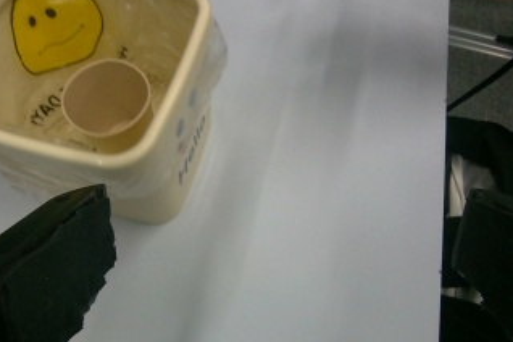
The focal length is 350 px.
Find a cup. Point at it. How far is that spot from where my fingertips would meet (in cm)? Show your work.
Where the fingertips would meet: at (279, 210), depth ≈ 11.4 cm
Cup: at (105, 91), depth ≈ 32.3 cm
Forward = object depth - fingertip depth = 32.3 - 11.4 = 20.9 cm
Right of the fingertips ≈ -14.3 cm
Down from the fingertips ≈ -9.7 cm
Distance = √(forward² + right² + down²) = √(20.9² + (-14.3)² + (-9.7)²) = 27.1 cm
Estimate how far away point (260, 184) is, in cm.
35.9
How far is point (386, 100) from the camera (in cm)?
40.3
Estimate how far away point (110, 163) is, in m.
0.201
